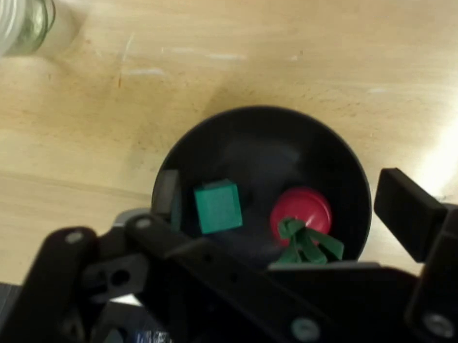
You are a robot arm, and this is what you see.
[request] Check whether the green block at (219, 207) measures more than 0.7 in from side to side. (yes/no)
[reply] yes
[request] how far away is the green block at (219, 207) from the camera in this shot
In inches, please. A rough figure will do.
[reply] 12 in
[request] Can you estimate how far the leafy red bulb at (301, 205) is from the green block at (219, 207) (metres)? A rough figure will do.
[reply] 0.07 m
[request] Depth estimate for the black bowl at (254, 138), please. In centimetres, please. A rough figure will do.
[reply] 33 cm
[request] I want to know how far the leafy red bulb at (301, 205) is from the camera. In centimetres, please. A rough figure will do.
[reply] 30 cm
